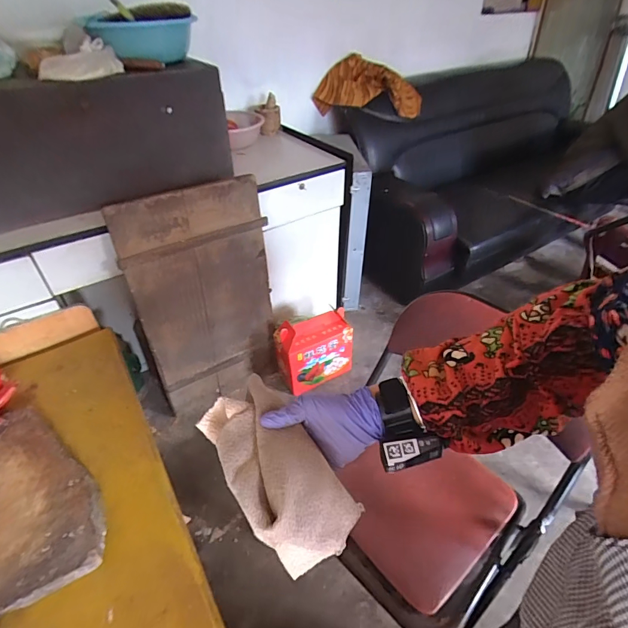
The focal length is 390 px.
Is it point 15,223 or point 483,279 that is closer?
point 15,223

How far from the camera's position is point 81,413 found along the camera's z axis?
0.955 meters

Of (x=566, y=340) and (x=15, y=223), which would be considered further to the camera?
(x=15, y=223)

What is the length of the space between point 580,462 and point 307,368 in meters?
0.938

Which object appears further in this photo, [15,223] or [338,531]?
[15,223]

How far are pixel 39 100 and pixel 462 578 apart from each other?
142.0 centimetres

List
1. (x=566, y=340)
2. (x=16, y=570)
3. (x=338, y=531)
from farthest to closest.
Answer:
(x=16, y=570) > (x=338, y=531) > (x=566, y=340)

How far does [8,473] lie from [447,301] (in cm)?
98.0

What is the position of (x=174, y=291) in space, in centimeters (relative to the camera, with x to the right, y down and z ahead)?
(-43.9, -7.1, 123.5)

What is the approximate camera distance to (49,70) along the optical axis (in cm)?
100.9

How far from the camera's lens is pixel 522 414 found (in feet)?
1.305

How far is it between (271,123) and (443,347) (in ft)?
4.784

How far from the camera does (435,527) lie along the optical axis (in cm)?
81.9

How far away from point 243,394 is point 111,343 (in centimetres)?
60.5

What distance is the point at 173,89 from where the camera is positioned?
3.569ft

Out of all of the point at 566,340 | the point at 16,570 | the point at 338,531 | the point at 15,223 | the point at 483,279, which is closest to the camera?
the point at 566,340

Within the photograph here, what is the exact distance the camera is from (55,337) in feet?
3.751

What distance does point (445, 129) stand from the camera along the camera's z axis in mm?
2180

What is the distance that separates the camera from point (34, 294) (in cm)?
106.7

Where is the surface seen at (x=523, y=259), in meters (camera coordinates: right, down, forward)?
(1.199, -0.310, 2.243)

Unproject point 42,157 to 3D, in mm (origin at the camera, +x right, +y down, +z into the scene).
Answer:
(-721, -417, 1038)

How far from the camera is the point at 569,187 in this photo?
1980mm

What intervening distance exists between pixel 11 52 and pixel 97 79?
0.265m
